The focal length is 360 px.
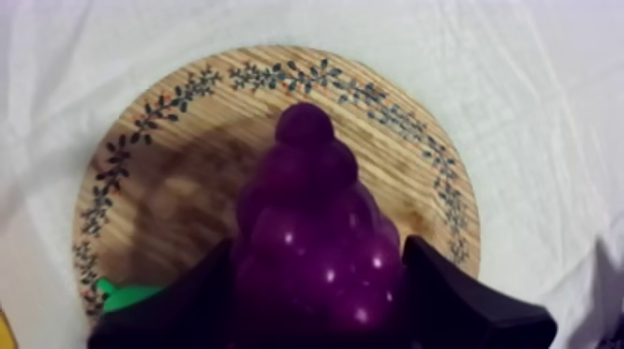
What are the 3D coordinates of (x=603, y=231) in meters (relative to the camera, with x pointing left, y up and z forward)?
(-0.344, -0.064, 0.317)

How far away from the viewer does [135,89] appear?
248mm

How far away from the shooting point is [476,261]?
277 millimetres

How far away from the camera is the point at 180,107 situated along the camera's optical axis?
9.56 inches

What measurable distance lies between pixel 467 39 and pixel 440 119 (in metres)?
0.087

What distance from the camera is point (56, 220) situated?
236 millimetres

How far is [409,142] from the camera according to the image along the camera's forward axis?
0.267 metres

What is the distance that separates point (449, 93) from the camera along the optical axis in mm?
285

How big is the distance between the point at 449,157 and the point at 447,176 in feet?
0.051

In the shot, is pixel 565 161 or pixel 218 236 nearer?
pixel 218 236

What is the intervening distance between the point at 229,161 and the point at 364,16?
0.161 m

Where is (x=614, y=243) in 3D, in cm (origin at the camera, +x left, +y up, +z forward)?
(-37.4, -8.2, 32.2)

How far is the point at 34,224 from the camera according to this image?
232 mm

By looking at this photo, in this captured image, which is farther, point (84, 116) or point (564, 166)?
point (564, 166)

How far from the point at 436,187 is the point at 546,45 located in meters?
0.220

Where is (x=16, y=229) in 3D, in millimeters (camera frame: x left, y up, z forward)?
(254, -45, 228)

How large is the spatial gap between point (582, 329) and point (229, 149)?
0.437 meters

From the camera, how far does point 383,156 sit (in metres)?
0.267

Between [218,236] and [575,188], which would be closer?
[218,236]

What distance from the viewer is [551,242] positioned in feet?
0.988

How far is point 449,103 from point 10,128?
15.08 inches
